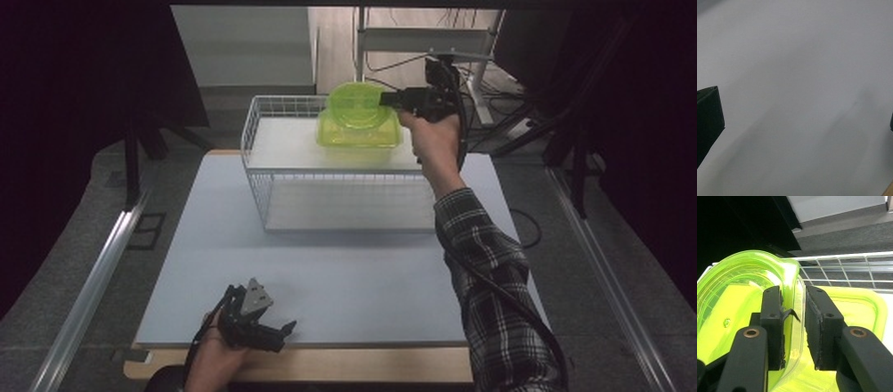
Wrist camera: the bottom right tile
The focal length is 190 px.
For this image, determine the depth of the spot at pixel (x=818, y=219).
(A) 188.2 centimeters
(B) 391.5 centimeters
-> A
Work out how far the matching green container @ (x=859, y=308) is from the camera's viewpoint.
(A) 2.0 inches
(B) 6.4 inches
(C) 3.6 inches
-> B
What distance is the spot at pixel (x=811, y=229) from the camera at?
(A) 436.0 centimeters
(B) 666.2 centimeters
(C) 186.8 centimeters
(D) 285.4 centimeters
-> C
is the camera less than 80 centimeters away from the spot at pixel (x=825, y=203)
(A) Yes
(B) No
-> B
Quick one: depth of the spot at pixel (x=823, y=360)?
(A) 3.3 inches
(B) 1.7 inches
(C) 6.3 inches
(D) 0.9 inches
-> A
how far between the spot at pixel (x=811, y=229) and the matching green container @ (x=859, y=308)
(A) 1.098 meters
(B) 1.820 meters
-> B
